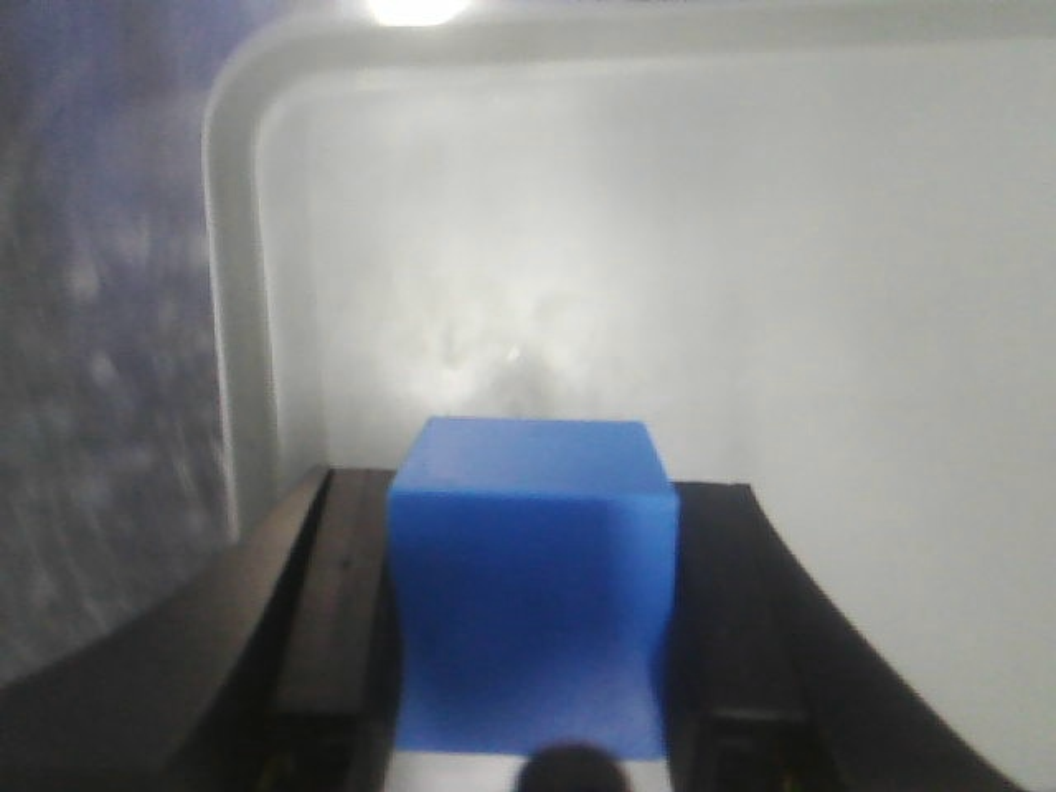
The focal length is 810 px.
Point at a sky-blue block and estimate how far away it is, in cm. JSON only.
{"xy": [533, 528], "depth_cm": 9.2}
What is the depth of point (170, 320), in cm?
21.9
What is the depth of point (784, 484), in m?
0.226
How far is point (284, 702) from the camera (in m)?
0.075
